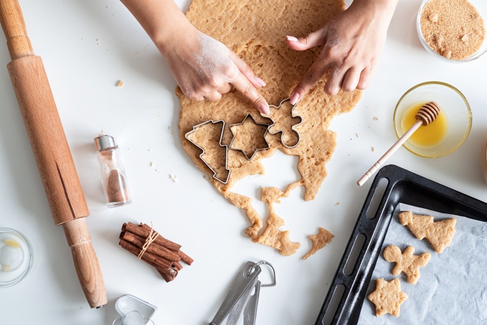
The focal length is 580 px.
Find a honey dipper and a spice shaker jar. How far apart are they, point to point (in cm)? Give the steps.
Honey dipper: at (420, 120), depth ≈ 78.8 cm
Spice shaker jar: at (112, 171), depth ≈ 79.6 cm
Difference across the image ≈ 42.4 cm
Depth difference = 79.6 - 78.8 = 0.8 cm
Distance = √(difference across the image² + depth difference²) = √(42.4² + 0.8²) = 42.4 cm
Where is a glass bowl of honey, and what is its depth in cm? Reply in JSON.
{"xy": [439, 127], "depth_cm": 80.7}
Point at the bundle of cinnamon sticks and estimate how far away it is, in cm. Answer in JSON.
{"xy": [153, 249], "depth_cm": 79.2}
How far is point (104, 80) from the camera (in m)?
0.82
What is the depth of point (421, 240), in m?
0.79
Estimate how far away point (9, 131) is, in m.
0.82
